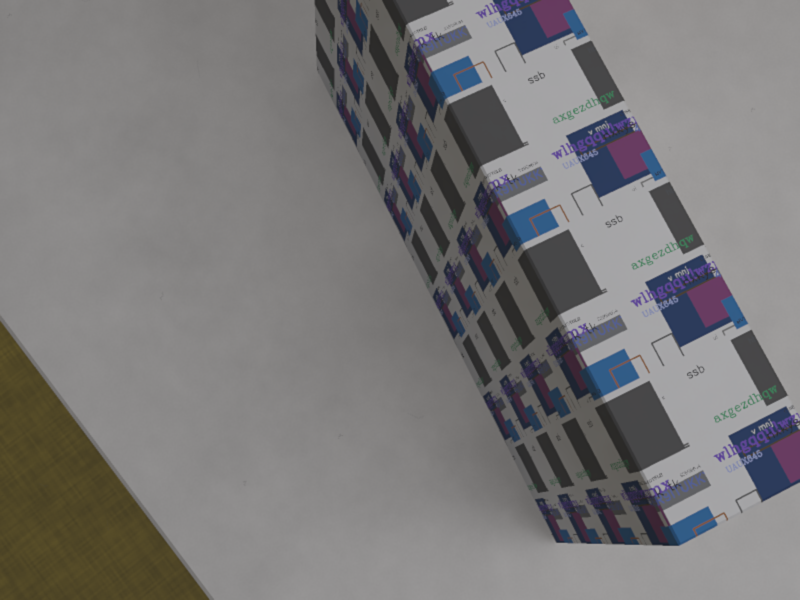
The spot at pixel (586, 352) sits 38.1 cm from the camera.
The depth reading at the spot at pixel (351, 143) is 61.2 cm.
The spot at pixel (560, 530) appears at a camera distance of 54.8 cm.
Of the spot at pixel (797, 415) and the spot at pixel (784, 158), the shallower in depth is the spot at pixel (797, 415).
